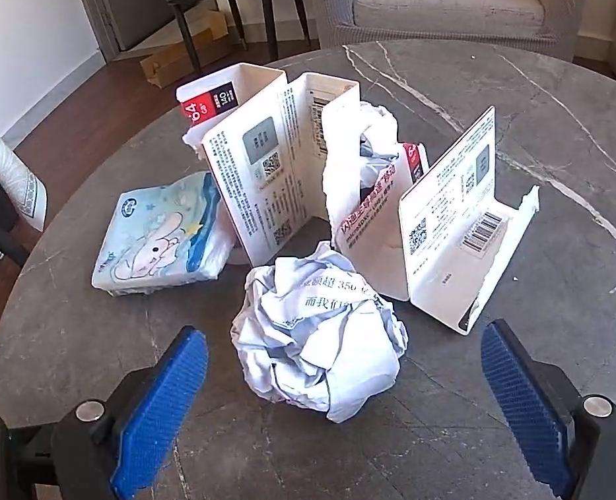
From the viewpoint of this photo, the blue-white tissue pack at (162, 235) is 0.177 m away.
The spot at (451, 179) sits 0.140 m from the camera.
From where the picture was taken, the crumpled paper ball at (321, 332) is about 0.119 m away.
From the lens, the spot at (311, 148) is about 0.160 m away.
Between the spot at (82, 166) and the round grey marble table at (575, 192), the object deeper in the scene is the spot at (82, 166).
Between the spot at (352, 474) and the spot at (243, 274), the object deeper in the scene is the spot at (243, 274).
The spot at (556, 90) sits 0.233 m from the camera.
The spot at (543, 68) has a depth from the camera of 0.254 m.
